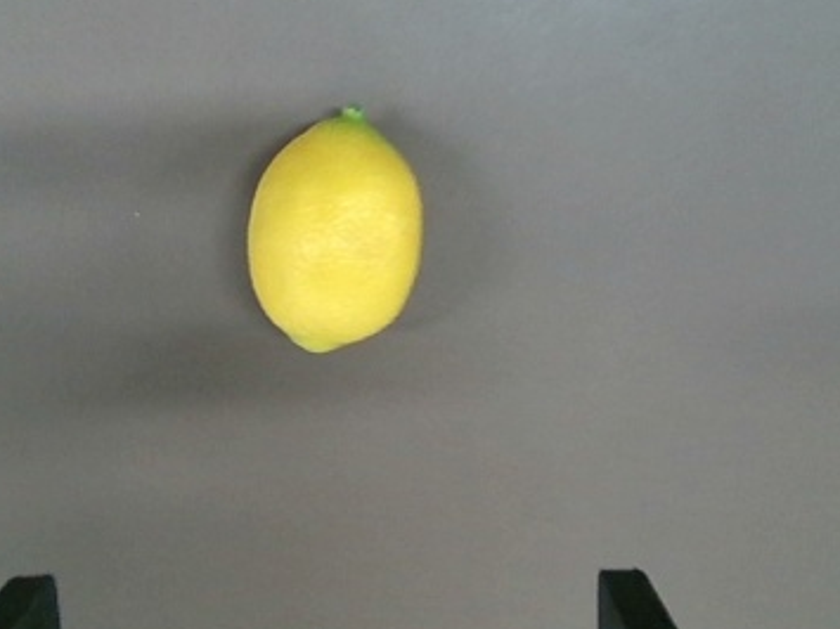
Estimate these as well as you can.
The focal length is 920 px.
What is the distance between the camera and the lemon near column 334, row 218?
Estimated at 13.2 inches.

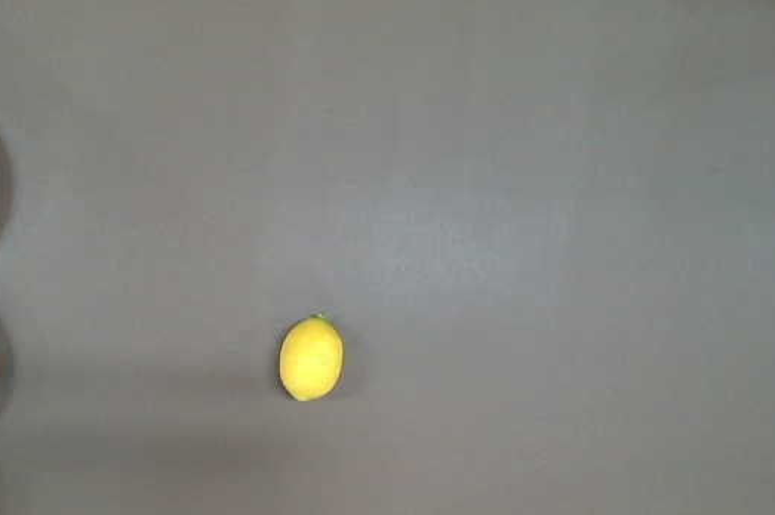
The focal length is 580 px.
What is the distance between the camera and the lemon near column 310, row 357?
Estimated at 22.6 inches.

